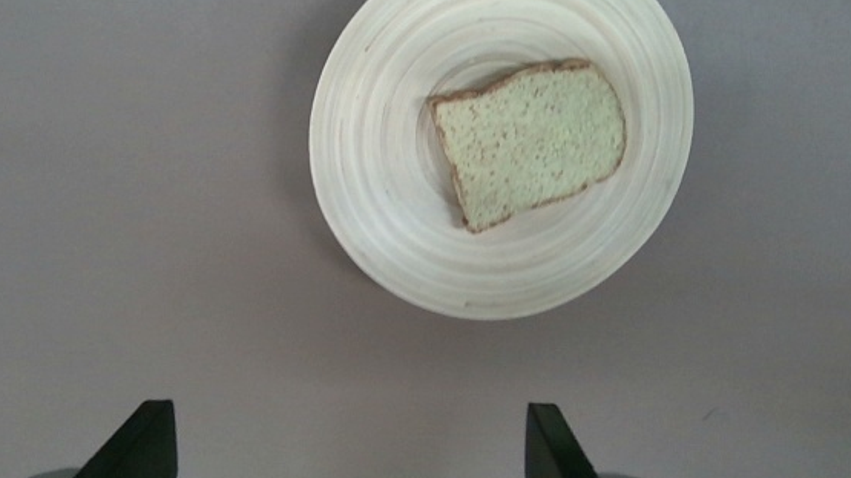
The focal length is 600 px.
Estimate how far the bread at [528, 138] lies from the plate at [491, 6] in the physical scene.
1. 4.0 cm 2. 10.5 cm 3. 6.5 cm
2
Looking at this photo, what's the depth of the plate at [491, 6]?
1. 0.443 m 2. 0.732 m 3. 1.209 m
1
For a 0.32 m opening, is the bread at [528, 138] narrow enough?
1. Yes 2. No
1
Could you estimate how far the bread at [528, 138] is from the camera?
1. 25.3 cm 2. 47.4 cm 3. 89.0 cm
2
